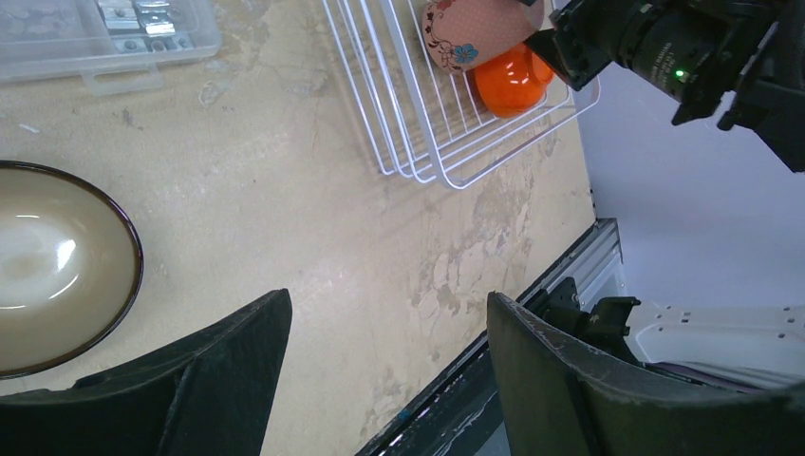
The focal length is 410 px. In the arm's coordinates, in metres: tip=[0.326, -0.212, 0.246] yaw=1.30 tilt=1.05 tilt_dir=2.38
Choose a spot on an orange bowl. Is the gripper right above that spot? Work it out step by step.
Orange bowl: pixel (513, 78)
Going straight down, the gripper lands at: (212, 264)
Error right in the image ≈ 0.302 m
Error up in the image ≈ 0.210 m
Image right, in the arm's axes = (cos(yaw), sin(yaw)) = (cos(1.30), sin(1.30)) = (0.267, 0.964)
Image up, in the arm's axes = (-sin(yaw), cos(yaw)) = (-0.964, 0.267)
Move = error right × image right + error up × image up = 0.302 × (0.267, 0.964) + 0.210 × (-0.964, 0.267) = (-0.122, 0.347) m
Goal = tip + move = (0.326, -0.212) + (-0.122, 0.347) = (0.204, 0.135) m
Length of the move = √((-0.122)² + 0.347²) = 0.368 m
Lined up (within 0.02 m)? 0.368 ≥ 0.02, so no
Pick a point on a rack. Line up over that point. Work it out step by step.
Rack: pixel (434, 156)
Going straight down, the gripper lands at: (212, 264)
Error right in the image ≈ 0.138 m
Error up in the image ≈ 0.090 m
Image right, in the arm's axes = (cos(yaw), sin(yaw)) = (cos(1.30), sin(1.30)) = (0.267, 0.964)
Image up, in the arm's axes = (-sin(yaw), cos(yaw)) = (-0.964, 0.267)
Move = error right × image right + error up × image up = 0.138 × (0.267, 0.964) + 0.090 × (-0.964, 0.267) = (-0.050, 0.157) m
Goal = tip + move = (0.326, -0.212) + (-0.050, 0.157) = (0.276, -0.055) m
Length of the move = √((-0.050)² + 0.157²) = 0.165 m
Lined up to begin with (within 0.02 m)? 0.165 ≥ 0.02, so no
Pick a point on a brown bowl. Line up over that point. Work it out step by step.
Brown bowl: pixel (71, 247)
Going straight down, the gripper lands at: (212, 264)
Error right in the image ≈ -0.089 m
Error up in the image ≈ 0.014 m
Image right, in the arm's axes = (cos(yaw), sin(yaw)) = (cos(1.30), sin(1.30)) = (0.267, 0.964)
Image up, in the arm's axes = (-sin(yaw), cos(yaw)) = (-0.964, 0.267)
Move = error right × image right + error up × image up = -0.089 × (0.267, 0.964) + 0.014 × (-0.964, 0.267) = (-0.037, -0.082) m
Goal = tip + move = (0.326, -0.212) + (-0.037, -0.082) = (0.289, -0.294) m
Length of the move = √((-0.037)² + (-0.082)²) = 0.090 m
Lined up to begin with (within 0.02 m)? 0.090 ≥ 0.02, so no
